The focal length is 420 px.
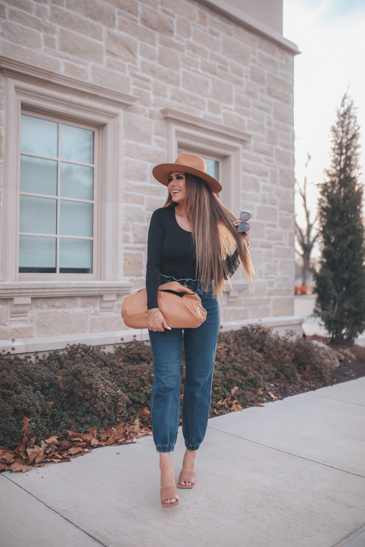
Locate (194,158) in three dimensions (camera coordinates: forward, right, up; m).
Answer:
(2.60, 0.07, 0.72)

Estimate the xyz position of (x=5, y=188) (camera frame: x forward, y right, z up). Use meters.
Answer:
(4.06, -1.71, 0.83)

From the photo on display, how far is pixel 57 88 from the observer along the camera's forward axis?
4414 mm

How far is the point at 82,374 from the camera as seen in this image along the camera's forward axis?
3.45 m

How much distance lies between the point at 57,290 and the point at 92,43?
2.79m

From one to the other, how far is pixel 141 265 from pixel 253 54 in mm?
3954

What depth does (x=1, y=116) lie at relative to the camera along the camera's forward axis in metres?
4.05

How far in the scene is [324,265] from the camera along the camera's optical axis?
7184 mm

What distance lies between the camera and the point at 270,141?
6.80 metres

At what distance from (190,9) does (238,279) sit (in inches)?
148

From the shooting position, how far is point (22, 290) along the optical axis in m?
4.09

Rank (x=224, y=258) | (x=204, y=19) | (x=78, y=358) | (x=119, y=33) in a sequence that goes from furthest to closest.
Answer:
(x=204, y=19)
(x=119, y=33)
(x=78, y=358)
(x=224, y=258)

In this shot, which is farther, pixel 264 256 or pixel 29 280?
pixel 264 256

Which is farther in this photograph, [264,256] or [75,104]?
[264,256]

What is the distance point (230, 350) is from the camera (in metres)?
5.03

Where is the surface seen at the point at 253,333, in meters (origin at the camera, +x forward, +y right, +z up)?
(5.75, 0.98, -0.82)

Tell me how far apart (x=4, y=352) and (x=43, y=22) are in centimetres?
335

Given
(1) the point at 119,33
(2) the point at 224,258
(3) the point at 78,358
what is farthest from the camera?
(1) the point at 119,33

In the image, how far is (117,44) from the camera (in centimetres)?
491

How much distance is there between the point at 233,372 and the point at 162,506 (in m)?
2.41

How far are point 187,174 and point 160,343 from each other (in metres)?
1.07

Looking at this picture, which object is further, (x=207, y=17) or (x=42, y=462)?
(x=207, y=17)

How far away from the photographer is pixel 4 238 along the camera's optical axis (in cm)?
406
